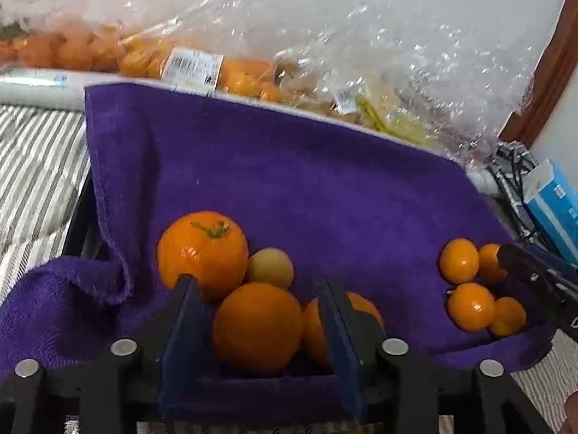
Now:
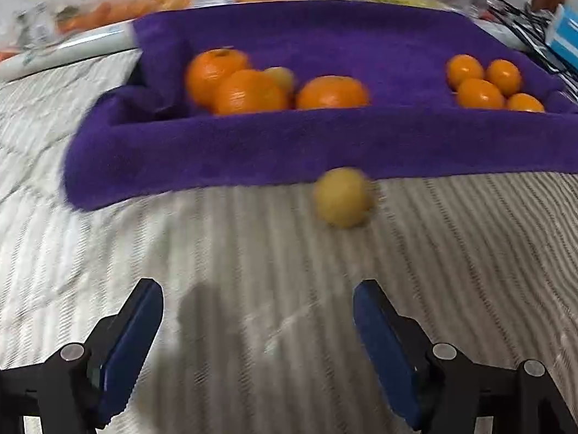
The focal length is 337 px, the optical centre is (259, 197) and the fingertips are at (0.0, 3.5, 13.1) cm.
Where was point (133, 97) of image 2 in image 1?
[81, 280]
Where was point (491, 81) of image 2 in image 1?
[484, 280]
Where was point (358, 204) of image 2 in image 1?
out of view
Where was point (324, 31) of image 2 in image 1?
[317, 162]
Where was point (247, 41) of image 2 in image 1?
[226, 155]
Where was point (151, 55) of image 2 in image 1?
[106, 172]
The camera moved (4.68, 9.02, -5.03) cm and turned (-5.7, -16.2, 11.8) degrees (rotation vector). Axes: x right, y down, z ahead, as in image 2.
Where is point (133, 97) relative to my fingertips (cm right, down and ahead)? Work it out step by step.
Match in image 1: (81, 280)
Lens distortion: too large to triangulate
Depth by eye ≈ 18.4 cm
Right of the camera ≈ -7.5 cm
Down from the camera ≈ -6.0 cm
From the fingertips = (right, down, depth) − fingertips = (-7.5, -6.0, 18.4) − (0.0, 3.5, 13.1) = (-7.5, -9.5, 5.3) cm
Would closing now pinch that exact spot? no
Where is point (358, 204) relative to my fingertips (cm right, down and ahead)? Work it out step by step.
Match in image 1: out of view, so can't triangulate
Depth by eye ≈ 14.3 cm
Right of the camera ≈ 4.4 cm
Down from the camera ≈ 0.3 cm
From the fingertips = (right, down, depth) − fingertips = (4.4, 0.3, 14.3) − (0.0, 3.5, 13.1) = (4.4, -3.2, 1.2) cm
Would closing now pinch that exact spot? no
